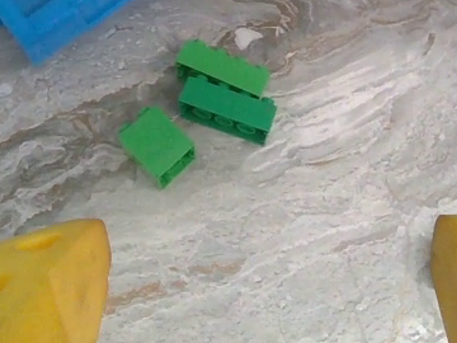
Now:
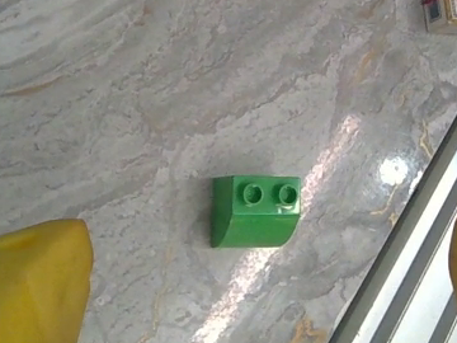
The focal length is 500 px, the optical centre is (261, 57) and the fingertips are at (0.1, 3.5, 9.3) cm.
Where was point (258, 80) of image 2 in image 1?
out of view
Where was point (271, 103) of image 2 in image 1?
out of view
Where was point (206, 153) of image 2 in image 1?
[431, 221]
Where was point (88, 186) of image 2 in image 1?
[354, 229]
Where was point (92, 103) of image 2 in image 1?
[357, 176]
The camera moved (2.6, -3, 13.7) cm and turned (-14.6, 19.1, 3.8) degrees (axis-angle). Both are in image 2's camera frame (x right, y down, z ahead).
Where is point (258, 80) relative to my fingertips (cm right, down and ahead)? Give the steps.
Same point in image 1: out of view, so can't triangulate
Depth ≈ 25.6 cm
Right of the camera = (x − centre x) × depth / focal length = (258 − 261) × 25.6 / 500 = -0.2 cm
Down from the camera = (y − centre y) × depth / focal length = (80 − 57) × 25.6 / 500 = 1.2 cm
From the fingertips = (right, down, depth) − fingertips = (-0.2, 1.2, 25.6) − (0.1, 3.5, 9.3) = (-0.3, -2.3, 16.3) cm
Between the fingers? no
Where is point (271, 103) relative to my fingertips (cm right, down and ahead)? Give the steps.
Same point in image 1: out of view, so can't triangulate
Depth ≈ 25.5 cm
Right of the camera = (x − centre x) × depth / focal length = (271 − 261) × 25.5 / 500 = 0.5 cm
Down from the camera = (y − centre y) × depth / focal length = (103 − 57) × 25.5 / 500 = 2.3 cm
From the fingertips = (right, down, depth) − fingertips = (0.5, 2.3, 25.5) − (0.1, 3.5, 9.3) = (0.4, -1.2, 16.2) cm
Between the fingers? no
